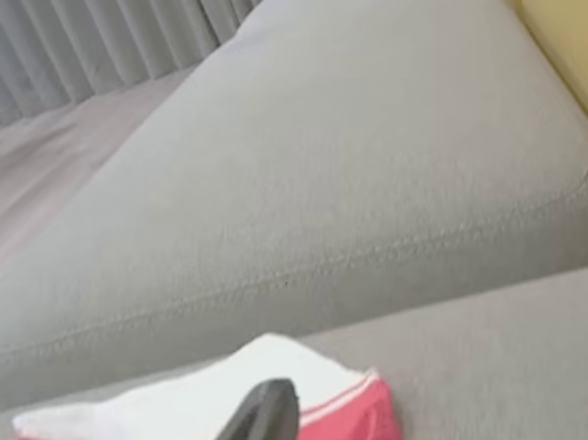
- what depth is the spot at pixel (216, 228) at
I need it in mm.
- Maybe 588 mm.
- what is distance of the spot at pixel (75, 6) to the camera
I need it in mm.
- About 3816 mm from the camera.
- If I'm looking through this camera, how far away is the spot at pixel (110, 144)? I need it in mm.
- 2835 mm from the camera.
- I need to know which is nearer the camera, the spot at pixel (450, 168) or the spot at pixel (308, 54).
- The spot at pixel (450, 168), it seems.
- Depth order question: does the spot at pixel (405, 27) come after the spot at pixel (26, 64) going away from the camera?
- No.
